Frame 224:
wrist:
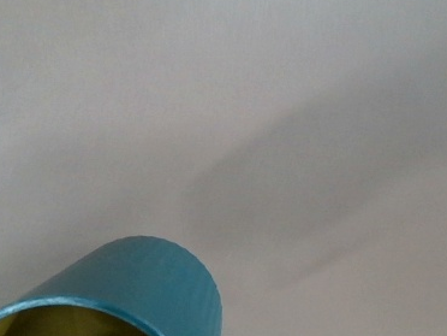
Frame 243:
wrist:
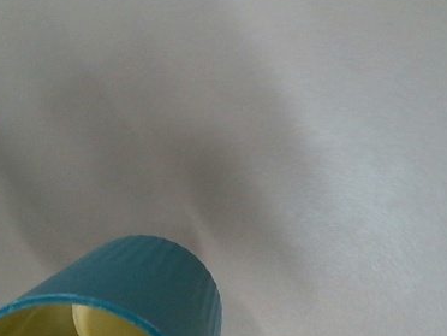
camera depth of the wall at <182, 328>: 14.2 cm
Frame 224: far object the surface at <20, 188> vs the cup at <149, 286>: the surface at <20, 188>
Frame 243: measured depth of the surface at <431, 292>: 24.6 cm
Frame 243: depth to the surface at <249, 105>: 25.1 cm
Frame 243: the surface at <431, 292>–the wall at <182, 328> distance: 16.6 cm
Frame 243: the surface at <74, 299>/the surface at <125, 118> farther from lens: the surface at <125, 118>
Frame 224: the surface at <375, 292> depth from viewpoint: 33.8 cm
